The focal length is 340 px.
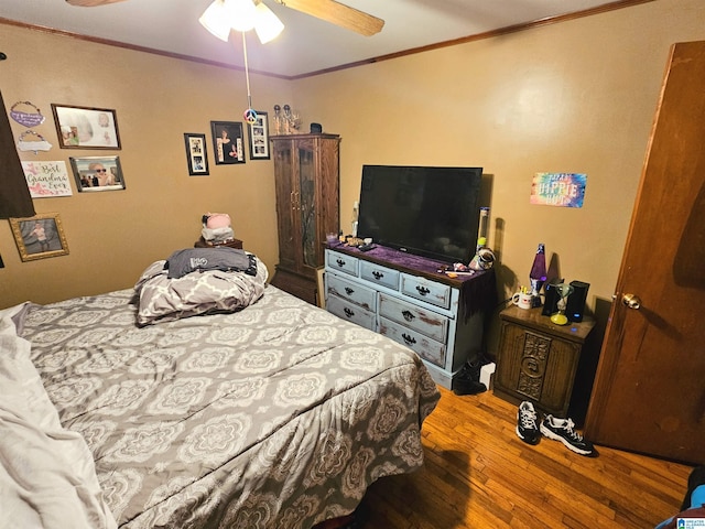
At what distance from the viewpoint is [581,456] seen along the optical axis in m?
1.83

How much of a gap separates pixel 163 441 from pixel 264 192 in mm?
3016

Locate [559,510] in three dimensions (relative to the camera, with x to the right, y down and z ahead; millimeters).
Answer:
(937, 1117, 1544)

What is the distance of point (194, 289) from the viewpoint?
1.85 metres

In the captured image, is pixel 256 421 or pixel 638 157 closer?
pixel 256 421

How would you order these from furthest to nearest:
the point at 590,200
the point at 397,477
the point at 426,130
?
1. the point at 426,130
2. the point at 590,200
3. the point at 397,477

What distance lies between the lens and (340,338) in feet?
5.30

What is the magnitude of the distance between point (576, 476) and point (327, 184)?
277 cm

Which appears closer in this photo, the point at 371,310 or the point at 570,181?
the point at 570,181

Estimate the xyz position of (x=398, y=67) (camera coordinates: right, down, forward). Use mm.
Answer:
(370, -1591, 2754)

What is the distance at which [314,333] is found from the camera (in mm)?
1666

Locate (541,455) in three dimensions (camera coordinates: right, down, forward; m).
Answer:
(1.02, 1.03, 1.84)

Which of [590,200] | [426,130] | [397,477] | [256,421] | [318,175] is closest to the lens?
[256,421]

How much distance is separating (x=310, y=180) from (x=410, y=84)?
1.23m

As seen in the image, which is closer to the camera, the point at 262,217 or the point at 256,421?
the point at 256,421

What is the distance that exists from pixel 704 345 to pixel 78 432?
2513 mm

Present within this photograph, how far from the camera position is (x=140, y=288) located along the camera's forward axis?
2059 mm

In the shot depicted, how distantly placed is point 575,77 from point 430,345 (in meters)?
1.87

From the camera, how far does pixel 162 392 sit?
1265mm

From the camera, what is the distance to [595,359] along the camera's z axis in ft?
7.09

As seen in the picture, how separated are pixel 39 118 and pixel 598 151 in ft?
12.1

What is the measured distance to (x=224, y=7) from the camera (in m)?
1.41

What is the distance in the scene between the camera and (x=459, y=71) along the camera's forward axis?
243cm
